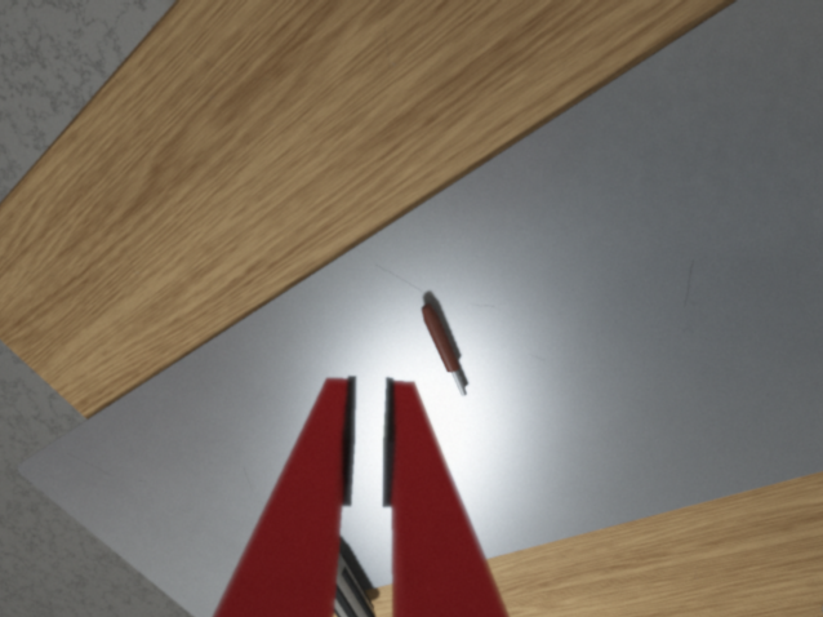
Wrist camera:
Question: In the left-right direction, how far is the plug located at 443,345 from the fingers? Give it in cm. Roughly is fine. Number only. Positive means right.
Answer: 3

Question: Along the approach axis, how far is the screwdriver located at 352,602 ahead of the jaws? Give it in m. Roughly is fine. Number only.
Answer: 0.12

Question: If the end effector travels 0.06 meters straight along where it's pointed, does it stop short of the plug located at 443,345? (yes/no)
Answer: yes

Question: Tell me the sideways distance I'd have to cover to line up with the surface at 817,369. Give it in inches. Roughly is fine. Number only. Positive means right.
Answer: 8

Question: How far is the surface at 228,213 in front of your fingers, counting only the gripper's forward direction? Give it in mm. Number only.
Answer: 161

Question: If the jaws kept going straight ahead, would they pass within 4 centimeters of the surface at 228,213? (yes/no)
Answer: no

